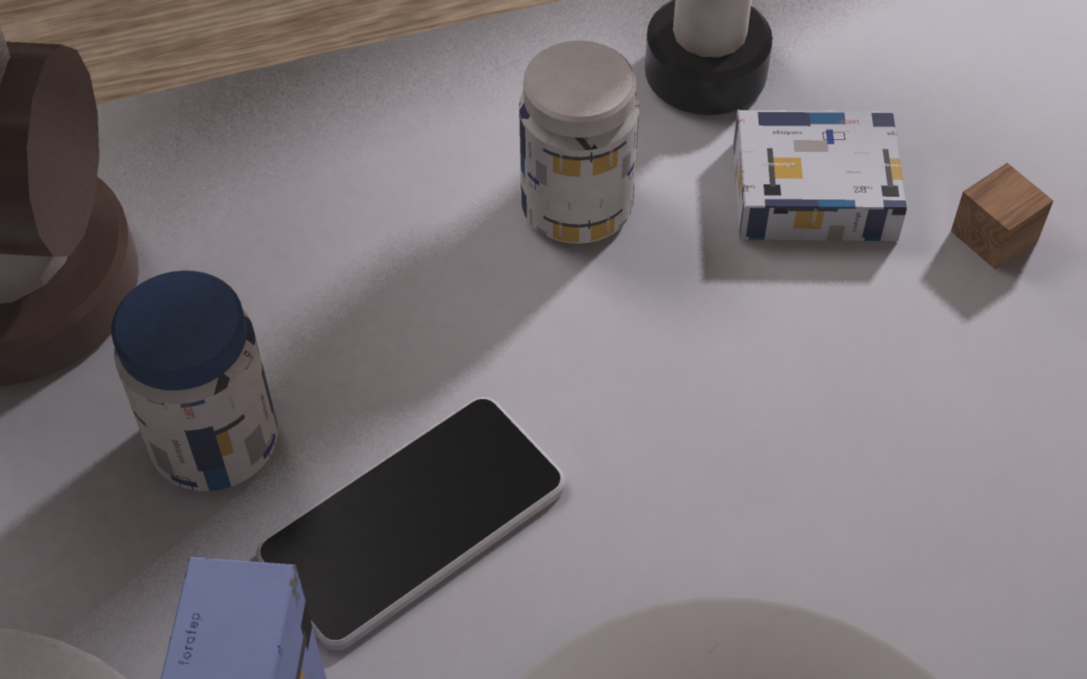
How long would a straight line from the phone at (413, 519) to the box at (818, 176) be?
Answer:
28.9cm.
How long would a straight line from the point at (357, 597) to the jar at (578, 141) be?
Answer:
25.0cm.
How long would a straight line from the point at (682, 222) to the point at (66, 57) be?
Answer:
33.3cm.
